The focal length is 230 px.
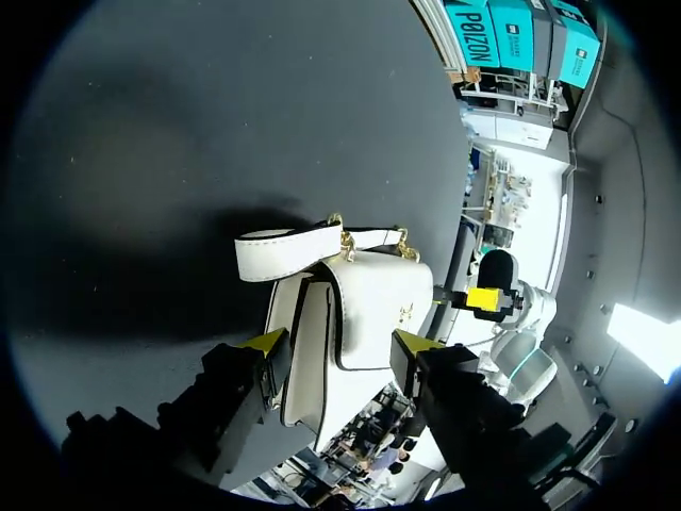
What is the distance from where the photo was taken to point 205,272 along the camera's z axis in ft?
0.328

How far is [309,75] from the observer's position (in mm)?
113

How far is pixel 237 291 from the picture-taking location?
0.119 meters

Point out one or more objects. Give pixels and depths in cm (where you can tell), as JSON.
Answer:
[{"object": "bag", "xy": [362, 309], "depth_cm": 13.6}, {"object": "strap", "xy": [282, 248]}]

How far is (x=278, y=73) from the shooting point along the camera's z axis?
97 mm

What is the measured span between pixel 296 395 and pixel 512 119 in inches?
162.69

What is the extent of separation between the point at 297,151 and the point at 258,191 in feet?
0.120

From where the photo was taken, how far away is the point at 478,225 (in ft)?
12.656

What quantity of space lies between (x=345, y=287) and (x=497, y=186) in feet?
16.884

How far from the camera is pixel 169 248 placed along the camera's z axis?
0.082 m

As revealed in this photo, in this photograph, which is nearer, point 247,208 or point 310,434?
point 247,208

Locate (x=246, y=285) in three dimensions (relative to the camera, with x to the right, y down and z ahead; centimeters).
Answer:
(-5.5, 1.9, 12.3)

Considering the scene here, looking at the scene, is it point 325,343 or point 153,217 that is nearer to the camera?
point 153,217

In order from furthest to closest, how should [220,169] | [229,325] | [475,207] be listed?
[475,207], [229,325], [220,169]

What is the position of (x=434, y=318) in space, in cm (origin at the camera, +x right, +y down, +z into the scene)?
(49.1, 33.8, 106.5)

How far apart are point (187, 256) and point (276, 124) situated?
85 millimetres

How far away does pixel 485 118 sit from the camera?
2586mm

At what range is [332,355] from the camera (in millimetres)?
120
